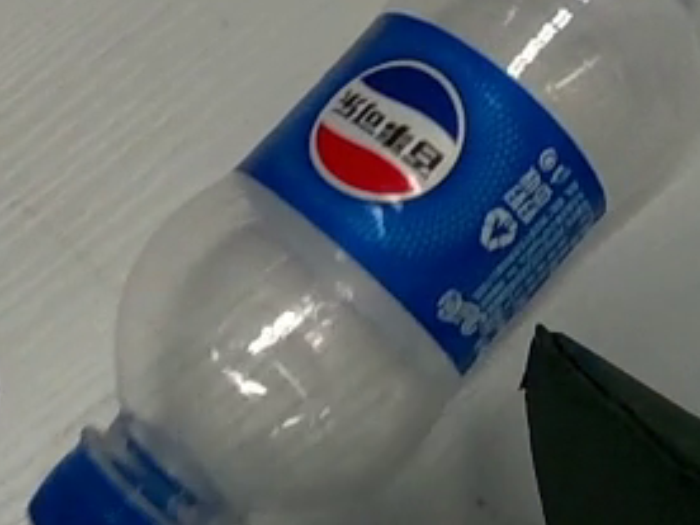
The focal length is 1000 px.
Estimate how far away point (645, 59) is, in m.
0.178
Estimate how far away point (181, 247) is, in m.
0.177
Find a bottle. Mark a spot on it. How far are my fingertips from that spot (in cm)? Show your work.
Where the fingertips would meet: pixel (257, 356), depth ≈ 14.9 cm
Bottle: pixel (544, 67), depth ≈ 16.6 cm
Ahead = object depth − fingertip depth = 16.6 − 14.9 = 1.7 cm
Right of the fingertips ≈ 4.7 cm
Down from the fingertips ≈ -4.7 cm
Straight-line distance = √(ahead² + right² + down²) = √(1.7² + 4.7² + (-4.7)²) = 6.9 cm
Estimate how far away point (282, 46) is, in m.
0.229
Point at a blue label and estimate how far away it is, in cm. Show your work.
Location: (419, 155)
Opposite edges: (326, 76), (546, 280)
Size in the image = √((546 − 326)² + (280 − 76)²) = 300 px
Real size ≈ 5.3 cm
Depth = focal length × real size / size in the image = 1000 × 5.3 / 300 = 17.7 cm
